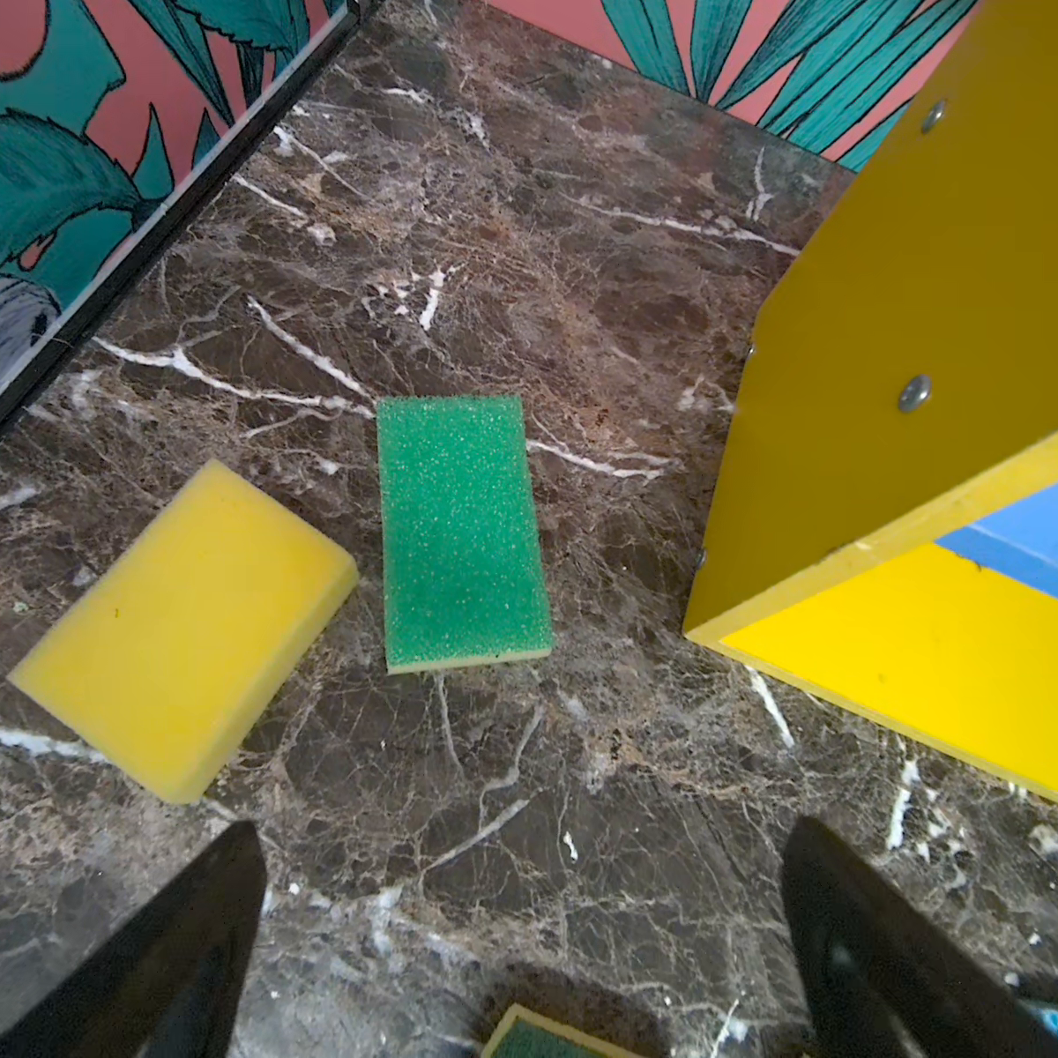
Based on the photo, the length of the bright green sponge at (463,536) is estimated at 11.6 cm.
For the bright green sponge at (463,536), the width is 6.6 cm.
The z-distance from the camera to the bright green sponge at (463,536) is 25.6 cm.
